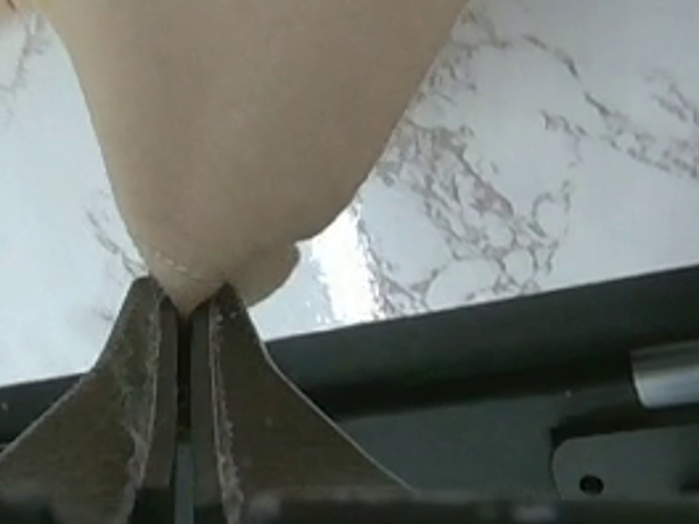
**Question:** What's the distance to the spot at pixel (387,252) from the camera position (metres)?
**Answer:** 0.311 metres.

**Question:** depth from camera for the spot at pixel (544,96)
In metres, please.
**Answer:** 0.286 metres.

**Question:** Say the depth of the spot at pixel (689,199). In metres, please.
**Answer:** 0.284 metres.

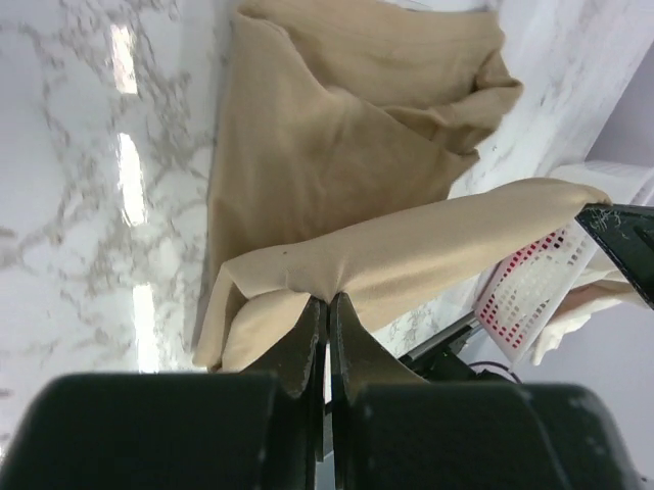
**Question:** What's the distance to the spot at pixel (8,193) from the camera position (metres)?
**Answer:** 0.149 metres.

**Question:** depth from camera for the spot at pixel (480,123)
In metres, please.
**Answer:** 0.305 metres.

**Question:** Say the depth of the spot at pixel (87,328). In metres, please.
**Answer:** 0.203 metres.

